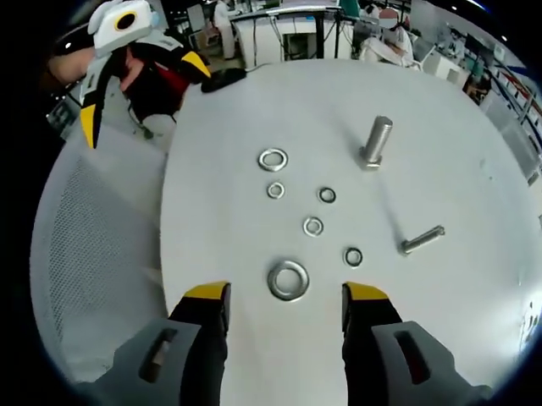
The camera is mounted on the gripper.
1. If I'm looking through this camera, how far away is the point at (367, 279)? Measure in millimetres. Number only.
138
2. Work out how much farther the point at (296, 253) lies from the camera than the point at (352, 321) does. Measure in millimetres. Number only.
93
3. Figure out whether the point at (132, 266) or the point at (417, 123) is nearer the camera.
point at (132, 266)
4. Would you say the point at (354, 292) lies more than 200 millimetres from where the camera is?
no
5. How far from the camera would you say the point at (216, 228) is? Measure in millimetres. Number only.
173
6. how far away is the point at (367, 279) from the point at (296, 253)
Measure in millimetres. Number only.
70
